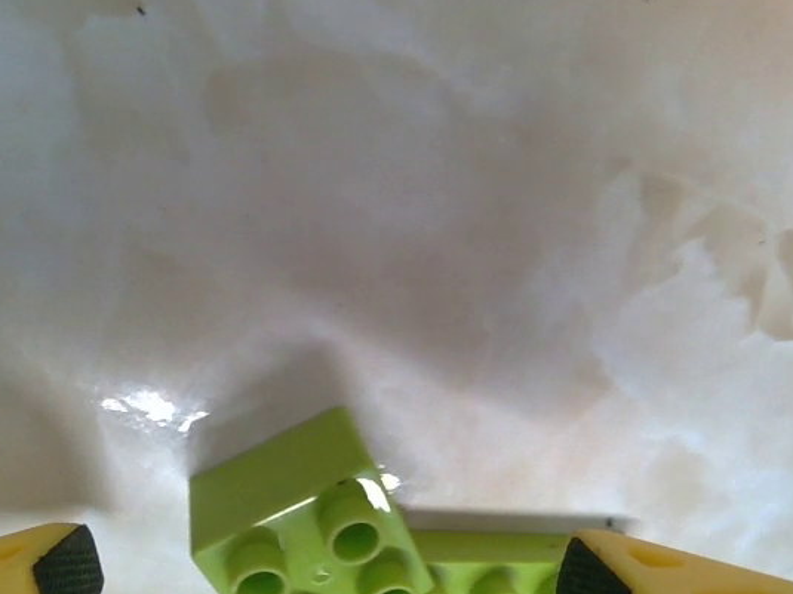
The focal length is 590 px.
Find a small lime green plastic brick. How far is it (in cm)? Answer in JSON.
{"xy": [300, 538], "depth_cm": 9.6}
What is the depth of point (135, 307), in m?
0.090
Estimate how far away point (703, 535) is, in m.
0.144
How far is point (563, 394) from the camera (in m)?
0.116
